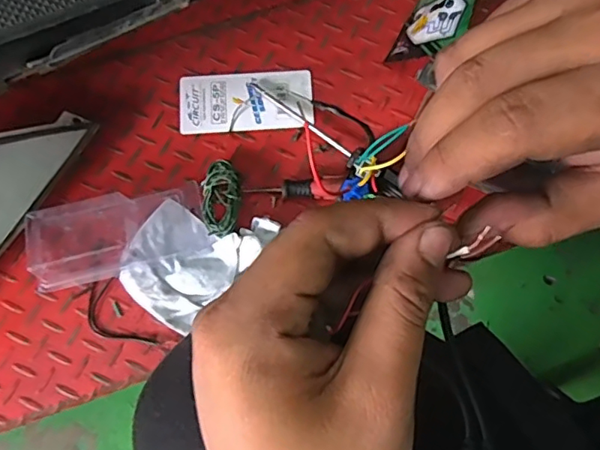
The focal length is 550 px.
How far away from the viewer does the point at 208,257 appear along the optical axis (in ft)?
1.856

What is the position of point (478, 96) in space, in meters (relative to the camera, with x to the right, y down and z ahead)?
(0.059, -0.042, 0.176)

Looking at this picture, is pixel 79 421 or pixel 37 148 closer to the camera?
pixel 37 148

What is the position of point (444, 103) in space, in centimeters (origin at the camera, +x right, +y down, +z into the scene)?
(5.0, -4.2, 18.5)

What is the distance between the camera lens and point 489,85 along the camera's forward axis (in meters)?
0.175

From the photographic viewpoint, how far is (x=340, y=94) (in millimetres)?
617

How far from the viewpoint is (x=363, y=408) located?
0.547ft

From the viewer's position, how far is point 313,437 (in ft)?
0.536

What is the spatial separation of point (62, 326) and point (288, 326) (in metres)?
0.470

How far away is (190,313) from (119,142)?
0.209m

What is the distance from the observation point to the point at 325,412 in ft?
0.547

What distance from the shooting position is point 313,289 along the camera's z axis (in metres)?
0.172

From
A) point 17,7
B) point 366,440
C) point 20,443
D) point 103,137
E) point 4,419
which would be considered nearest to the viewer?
point 366,440

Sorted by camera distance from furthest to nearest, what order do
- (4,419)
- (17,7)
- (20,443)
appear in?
(20,443), (4,419), (17,7)

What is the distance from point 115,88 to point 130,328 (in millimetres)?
269

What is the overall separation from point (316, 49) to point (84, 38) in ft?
1.095

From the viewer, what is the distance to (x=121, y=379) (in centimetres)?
55.2

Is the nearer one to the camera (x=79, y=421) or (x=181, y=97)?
(x=181, y=97)

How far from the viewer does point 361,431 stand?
0.166 m

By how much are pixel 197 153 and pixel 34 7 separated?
27.6 cm

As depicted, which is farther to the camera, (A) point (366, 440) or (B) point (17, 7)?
(B) point (17, 7)

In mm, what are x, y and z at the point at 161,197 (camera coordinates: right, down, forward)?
(-145, -29, 586)

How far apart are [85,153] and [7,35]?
0.286 metres
